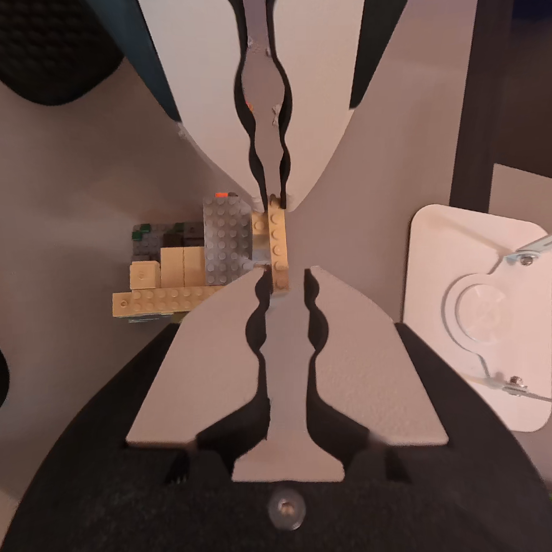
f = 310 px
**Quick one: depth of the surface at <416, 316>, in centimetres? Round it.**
Looks like 31 cm.

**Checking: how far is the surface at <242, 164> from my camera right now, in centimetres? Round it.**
Approximately 13 cm.

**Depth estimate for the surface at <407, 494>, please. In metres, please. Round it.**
Estimated at 0.05 m.

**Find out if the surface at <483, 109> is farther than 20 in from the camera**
no

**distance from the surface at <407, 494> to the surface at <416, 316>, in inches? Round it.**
Close to 12 in.

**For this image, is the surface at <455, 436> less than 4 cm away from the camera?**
no

